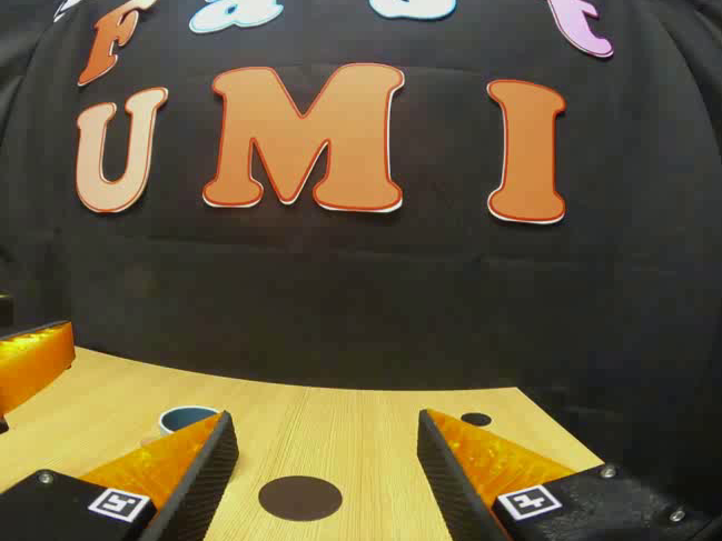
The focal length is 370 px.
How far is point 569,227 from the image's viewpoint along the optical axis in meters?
0.559

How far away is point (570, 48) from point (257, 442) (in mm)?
964

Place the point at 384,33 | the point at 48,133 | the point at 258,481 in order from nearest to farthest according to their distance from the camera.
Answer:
1. the point at 258,481
2. the point at 384,33
3. the point at 48,133

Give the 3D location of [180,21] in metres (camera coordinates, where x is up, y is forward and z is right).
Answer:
(0.671, 0.553, -0.403)

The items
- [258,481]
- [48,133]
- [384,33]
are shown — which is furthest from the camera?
[48,133]

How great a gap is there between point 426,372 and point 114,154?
85.7 cm

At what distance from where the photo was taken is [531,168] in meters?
0.548

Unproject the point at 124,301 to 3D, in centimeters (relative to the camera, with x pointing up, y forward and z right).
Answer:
(-8.5, 68.2, -53.9)

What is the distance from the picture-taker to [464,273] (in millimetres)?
596

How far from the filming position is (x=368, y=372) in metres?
0.648

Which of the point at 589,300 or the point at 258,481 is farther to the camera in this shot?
the point at 589,300

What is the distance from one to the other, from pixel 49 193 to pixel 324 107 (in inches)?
30.83

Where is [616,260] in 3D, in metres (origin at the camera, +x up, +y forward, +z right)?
(0.018, 0.556, 0.499)

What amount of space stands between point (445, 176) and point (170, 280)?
1.899 feet

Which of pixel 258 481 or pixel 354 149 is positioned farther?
pixel 354 149

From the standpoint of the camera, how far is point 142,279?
2.181ft

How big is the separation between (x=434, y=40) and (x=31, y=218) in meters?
1.140

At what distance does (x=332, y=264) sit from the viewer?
616mm

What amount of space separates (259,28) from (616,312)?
0.971 meters

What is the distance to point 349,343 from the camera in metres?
0.641

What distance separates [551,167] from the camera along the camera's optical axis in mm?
543

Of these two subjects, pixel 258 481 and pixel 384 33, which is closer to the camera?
pixel 258 481

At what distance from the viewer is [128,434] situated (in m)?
0.356
